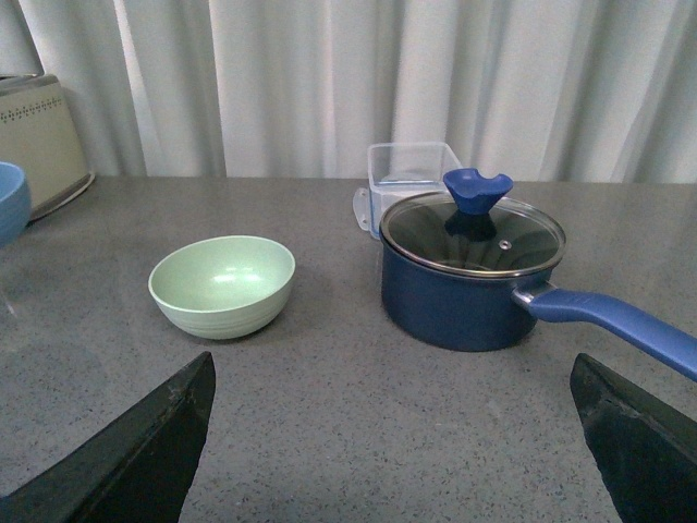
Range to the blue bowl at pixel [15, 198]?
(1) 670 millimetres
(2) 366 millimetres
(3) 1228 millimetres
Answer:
2
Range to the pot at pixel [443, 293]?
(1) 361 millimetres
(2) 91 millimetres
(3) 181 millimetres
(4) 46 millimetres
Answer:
1
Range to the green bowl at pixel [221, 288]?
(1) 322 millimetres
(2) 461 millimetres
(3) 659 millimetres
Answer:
2
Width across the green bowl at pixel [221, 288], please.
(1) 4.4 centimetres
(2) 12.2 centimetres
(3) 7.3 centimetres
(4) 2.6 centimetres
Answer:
2
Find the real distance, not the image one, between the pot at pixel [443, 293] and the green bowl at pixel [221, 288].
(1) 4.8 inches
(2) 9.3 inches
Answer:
2
